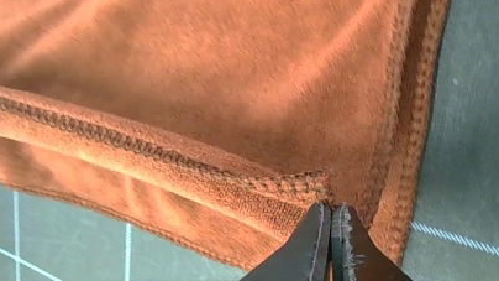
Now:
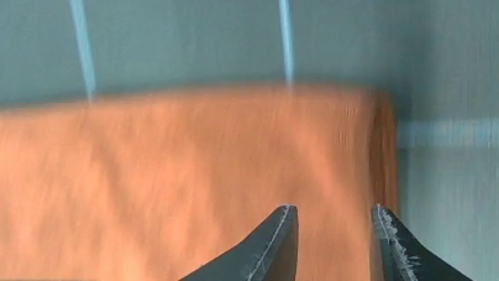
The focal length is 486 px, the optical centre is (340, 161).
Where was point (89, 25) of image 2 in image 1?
out of view
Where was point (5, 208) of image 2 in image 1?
out of view
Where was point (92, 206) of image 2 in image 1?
out of view
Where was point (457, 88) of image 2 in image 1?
out of view
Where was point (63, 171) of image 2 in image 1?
out of view
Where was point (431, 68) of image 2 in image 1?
out of view
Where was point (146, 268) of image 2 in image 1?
out of view
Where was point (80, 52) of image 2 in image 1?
out of view
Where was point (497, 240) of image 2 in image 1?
out of view
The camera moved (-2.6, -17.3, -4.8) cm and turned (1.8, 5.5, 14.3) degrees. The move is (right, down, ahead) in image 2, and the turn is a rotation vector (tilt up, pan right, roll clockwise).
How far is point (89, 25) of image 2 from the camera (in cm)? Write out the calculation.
Same point in image 1: out of view, so can't triangulate
Estimated depth ≈ 23.3 cm
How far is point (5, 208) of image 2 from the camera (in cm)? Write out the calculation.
Same point in image 1: out of view, so can't triangulate
Estimated depth ≈ 28.0 cm
